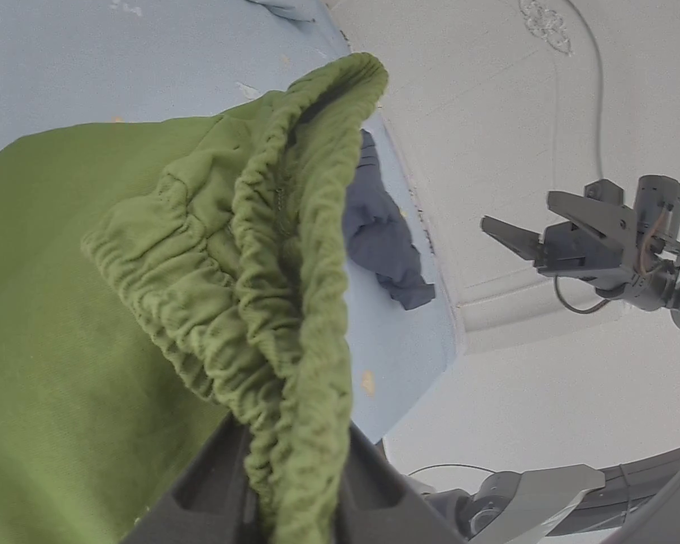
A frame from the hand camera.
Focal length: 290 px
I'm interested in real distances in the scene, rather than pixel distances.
Prompt: Kindly provide the distance between the spot at (402, 173) and the spot at (457, 387).
Response: 23.9 in.

Prompt: Roughly how far is the spot at (365, 405) from the spot at (514, 330) in the actual scene?
Response: 19.5 in.

Prompt: From the camera, how far is the spot at (220, 21)?
Response: 15.5 in.

Prompt: Out of the spot at (514, 330) and the spot at (164, 53), which is closer in?
Response: The spot at (164, 53).

Prompt: Give me the range from the camera to the spot at (532, 74).
Response: 23.5 in.

Prompt: Report the depth value at the spot at (365, 405).
Response: 15.8 in.

